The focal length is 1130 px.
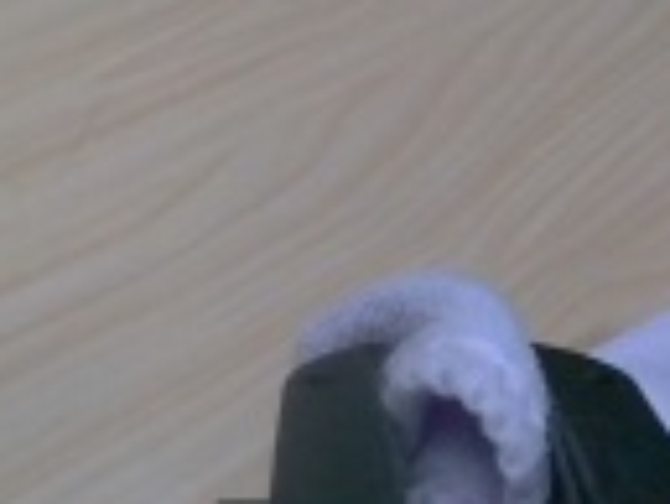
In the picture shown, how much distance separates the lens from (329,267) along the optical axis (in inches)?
13.23

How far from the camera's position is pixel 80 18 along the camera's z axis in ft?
1.282

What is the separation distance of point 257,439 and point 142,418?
29mm

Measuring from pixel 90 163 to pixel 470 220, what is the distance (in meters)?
0.121

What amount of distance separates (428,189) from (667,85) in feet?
0.484

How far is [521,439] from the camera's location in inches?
3.62

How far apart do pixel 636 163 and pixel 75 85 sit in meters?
0.202

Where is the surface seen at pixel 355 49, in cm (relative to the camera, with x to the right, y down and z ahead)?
(0.8, -7.3, 42.4)

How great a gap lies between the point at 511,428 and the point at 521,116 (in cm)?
34.1

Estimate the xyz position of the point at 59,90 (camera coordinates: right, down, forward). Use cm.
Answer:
(-8.6, -5.0, 36.0)

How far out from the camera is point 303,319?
318 mm

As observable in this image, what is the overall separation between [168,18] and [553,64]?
0.153 m

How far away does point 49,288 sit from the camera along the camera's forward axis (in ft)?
0.990

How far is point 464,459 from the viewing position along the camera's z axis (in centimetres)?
9.9

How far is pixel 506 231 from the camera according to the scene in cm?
37.2

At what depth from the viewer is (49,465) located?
0.263 meters

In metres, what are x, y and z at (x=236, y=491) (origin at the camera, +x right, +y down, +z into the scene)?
(-0.024, 0.058, 0.271)

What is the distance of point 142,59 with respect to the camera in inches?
15.10
